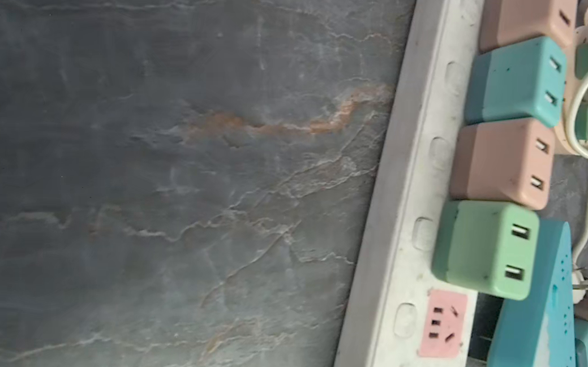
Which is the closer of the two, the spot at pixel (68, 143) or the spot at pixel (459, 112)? spot at pixel (68, 143)
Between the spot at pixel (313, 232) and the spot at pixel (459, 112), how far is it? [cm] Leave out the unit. 10.2
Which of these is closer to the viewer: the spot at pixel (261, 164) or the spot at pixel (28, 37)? spot at pixel (28, 37)
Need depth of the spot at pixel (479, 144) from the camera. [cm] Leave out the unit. 18.5
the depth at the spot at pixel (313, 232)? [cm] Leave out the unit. 19.3
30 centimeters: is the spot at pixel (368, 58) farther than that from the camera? No
